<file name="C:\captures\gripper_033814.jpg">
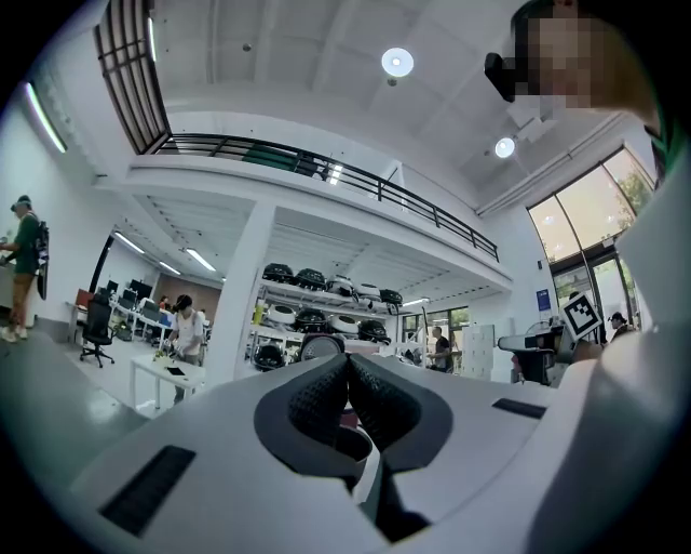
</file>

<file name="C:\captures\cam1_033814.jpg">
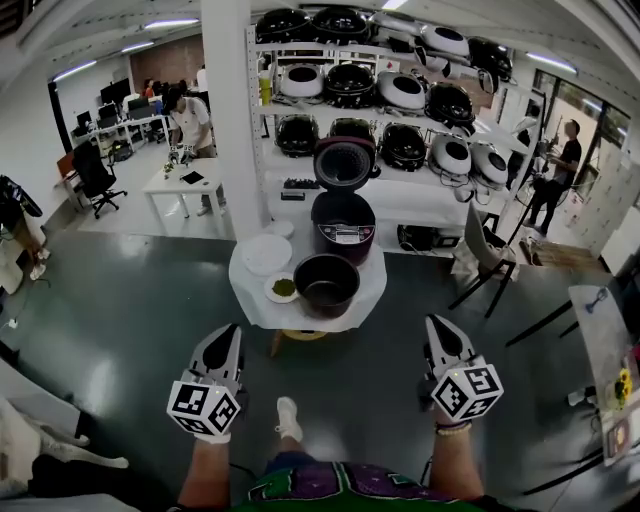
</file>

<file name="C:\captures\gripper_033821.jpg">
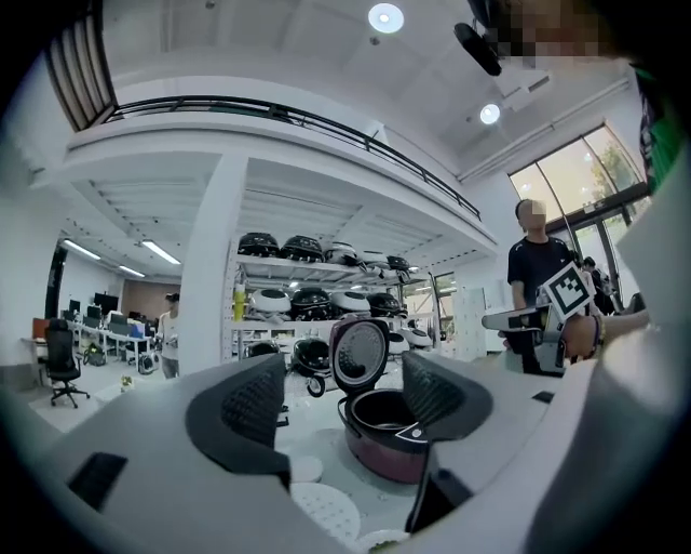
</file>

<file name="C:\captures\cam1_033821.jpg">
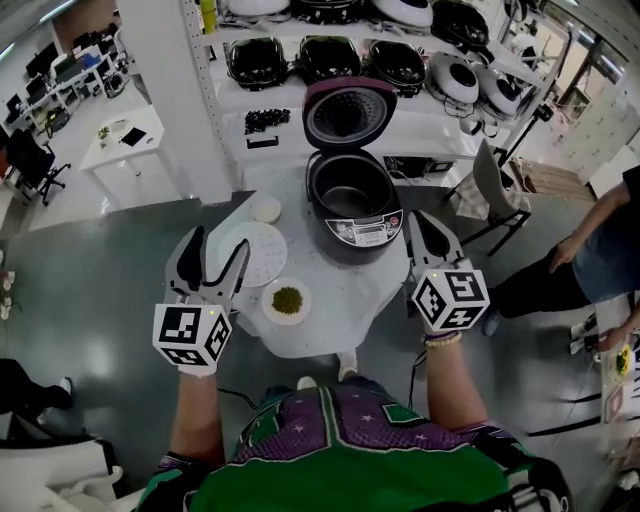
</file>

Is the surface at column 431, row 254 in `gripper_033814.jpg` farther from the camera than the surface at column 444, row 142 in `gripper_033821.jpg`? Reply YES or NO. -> NO
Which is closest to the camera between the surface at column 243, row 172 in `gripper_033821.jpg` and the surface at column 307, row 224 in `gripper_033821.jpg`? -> the surface at column 243, row 172 in `gripper_033821.jpg`
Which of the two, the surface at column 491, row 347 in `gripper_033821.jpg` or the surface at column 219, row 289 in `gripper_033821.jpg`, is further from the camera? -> the surface at column 491, row 347 in `gripper_033821.jpg`
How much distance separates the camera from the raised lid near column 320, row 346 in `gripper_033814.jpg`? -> about 0.90 m
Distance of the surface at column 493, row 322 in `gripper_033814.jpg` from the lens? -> about 3.44 m
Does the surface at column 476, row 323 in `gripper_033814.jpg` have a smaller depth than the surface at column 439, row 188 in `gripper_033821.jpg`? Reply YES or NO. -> NO
